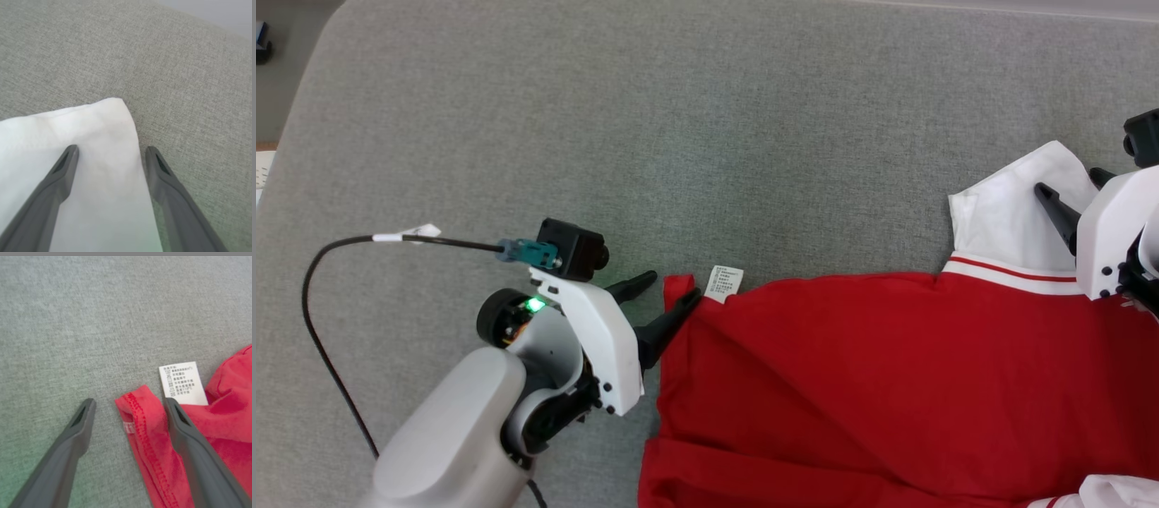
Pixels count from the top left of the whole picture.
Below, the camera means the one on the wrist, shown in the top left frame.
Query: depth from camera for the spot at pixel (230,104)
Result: Approx. 5.4 in.
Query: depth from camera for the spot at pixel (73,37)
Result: Approx. 5.5 in.
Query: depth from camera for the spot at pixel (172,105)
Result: Approx. 5.1 in.
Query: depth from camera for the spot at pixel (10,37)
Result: Approx. 5.2 in.
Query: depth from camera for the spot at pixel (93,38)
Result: Approx. 5.6 in.
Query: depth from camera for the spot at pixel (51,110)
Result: Approx. 4.6 in.
